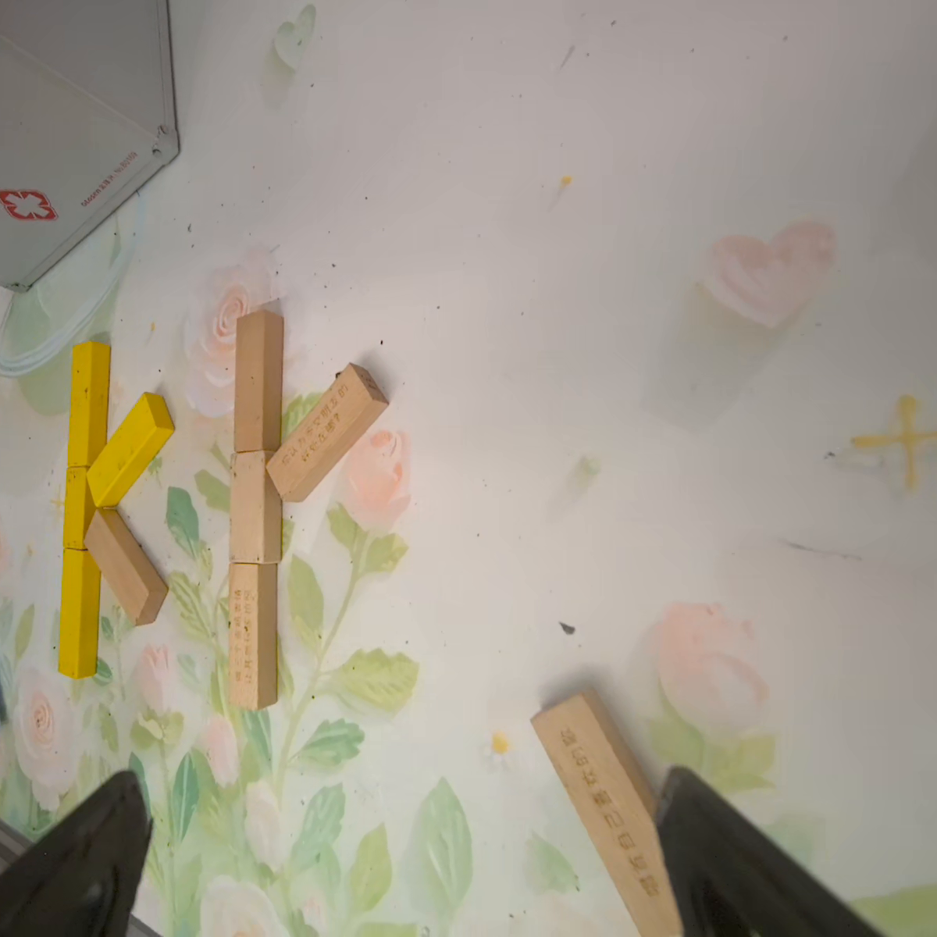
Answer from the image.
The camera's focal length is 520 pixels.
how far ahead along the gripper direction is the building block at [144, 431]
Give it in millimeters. 275
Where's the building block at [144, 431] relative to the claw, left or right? left
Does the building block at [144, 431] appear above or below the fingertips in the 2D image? above
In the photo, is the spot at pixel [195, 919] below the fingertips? yes
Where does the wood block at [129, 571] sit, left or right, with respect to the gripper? left
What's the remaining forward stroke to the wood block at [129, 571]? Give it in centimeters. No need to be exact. 24
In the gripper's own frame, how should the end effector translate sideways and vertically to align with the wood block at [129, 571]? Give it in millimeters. 189 left, 122 down
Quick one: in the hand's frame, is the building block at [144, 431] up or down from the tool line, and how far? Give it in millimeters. 40 down
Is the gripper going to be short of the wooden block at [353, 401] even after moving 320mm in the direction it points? no
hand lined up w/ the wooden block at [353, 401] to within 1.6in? yes
